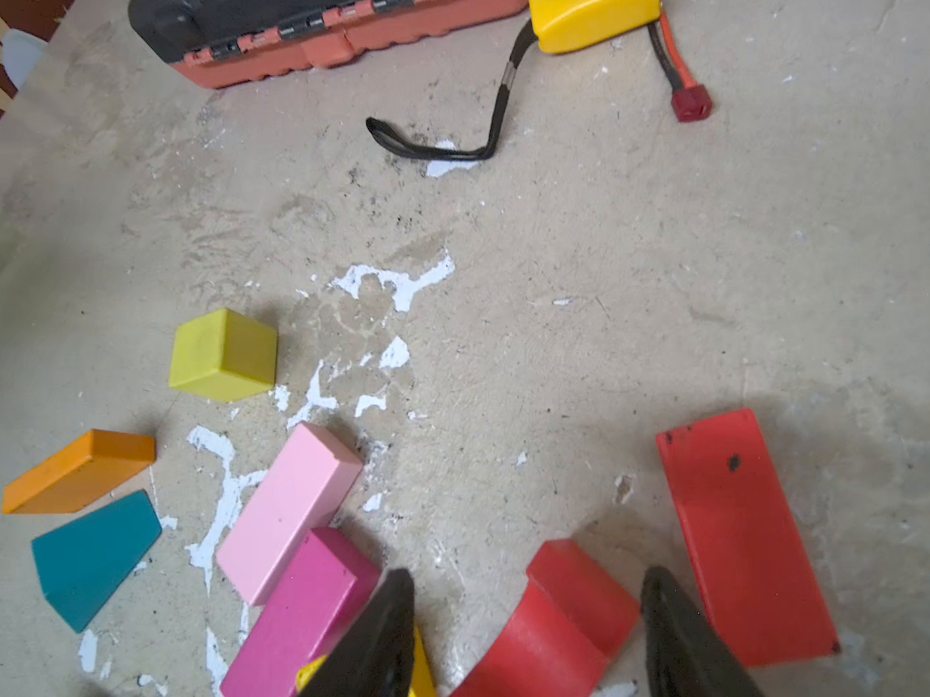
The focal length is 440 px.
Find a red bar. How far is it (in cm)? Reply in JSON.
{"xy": [751, 564], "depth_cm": 12.0}
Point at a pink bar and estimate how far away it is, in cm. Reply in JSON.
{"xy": [304, 487], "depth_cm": 17.4}
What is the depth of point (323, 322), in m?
0.22
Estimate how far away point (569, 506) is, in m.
0.15
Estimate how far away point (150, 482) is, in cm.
22.3
